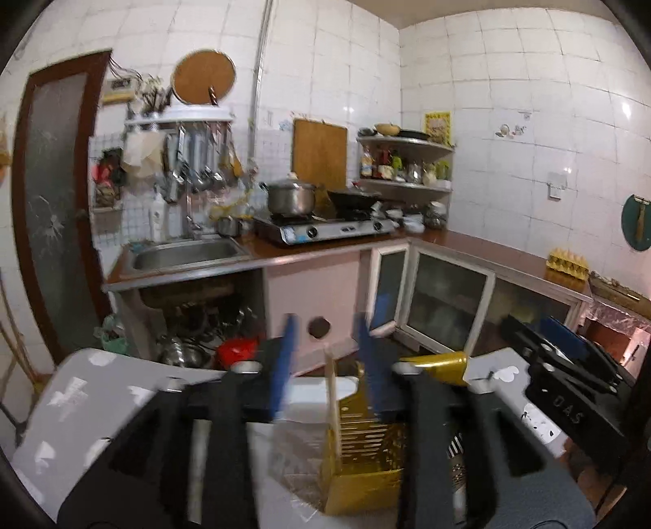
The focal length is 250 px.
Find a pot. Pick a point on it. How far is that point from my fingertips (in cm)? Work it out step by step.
Where the fingertips would meet: pixel (325, 324), depth ≈ 13.1 cm
Pot: pixel (290, 197), depth ≈ 113.8 cm
Forward = object depth - fingertip depth = 113.8 - 13.1 = 100.7 cm
Right of the fingertips ≈ -16.4 cm
Down from the fingertips ≈ -32.1 cm
Total distance = √(forward² + right² + down²) = √(100.7² + (-16.4)² + (-32.1)²) = 107.0 cm
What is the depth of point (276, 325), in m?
1.078
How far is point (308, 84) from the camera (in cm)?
137.8
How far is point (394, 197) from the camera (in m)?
2.030
